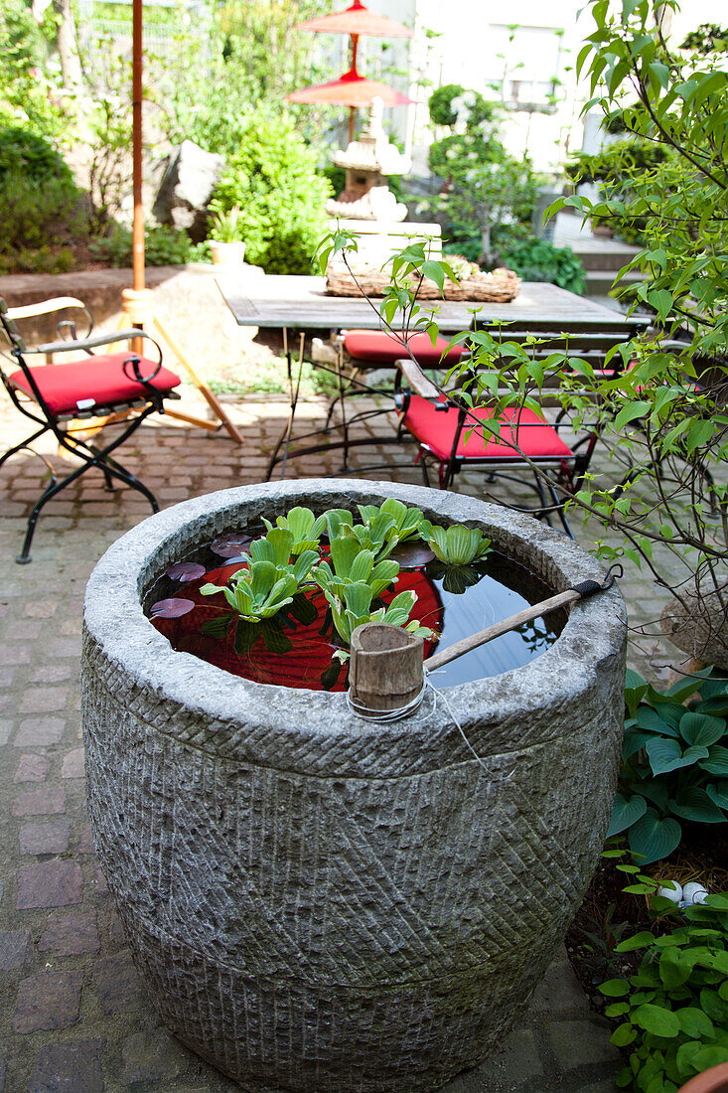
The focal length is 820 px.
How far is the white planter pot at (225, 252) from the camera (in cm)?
700.4
